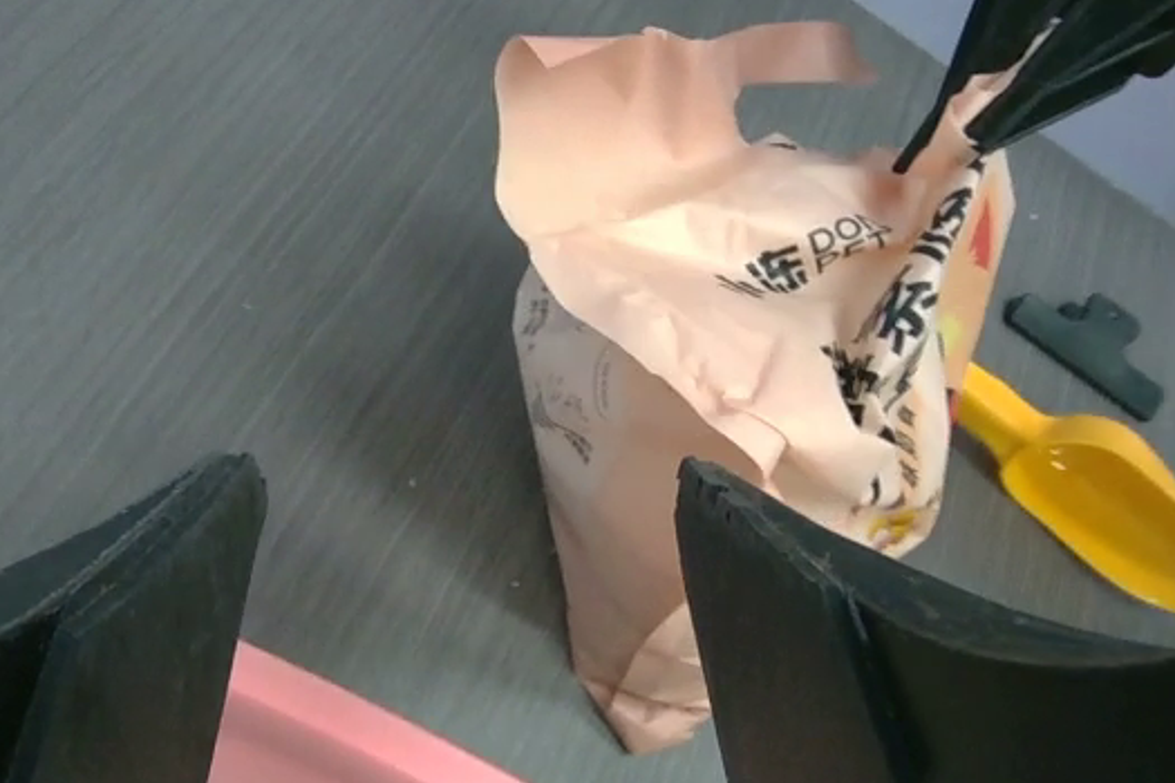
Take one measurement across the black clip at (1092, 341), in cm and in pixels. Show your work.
Physical size ≈ 4.8 cm
Opposite edges: (1070, 371), (1120, 305)
Size in pixels = sqrt((1120 - 1070)^2 + (371 - 305)^2) = 83 px
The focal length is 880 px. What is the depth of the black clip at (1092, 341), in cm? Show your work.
Distance = focal length * physical size / size in pixels = 880 * 4.8 / 83 = 50.9 cm
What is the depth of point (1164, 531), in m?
0.406
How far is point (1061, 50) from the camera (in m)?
0.237
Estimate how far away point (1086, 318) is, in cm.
48.4
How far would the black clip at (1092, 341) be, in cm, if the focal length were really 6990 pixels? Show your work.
Distance = focal length * physical size / size in pixels = 6990 * 4.8 / 83 = 404.2 cm
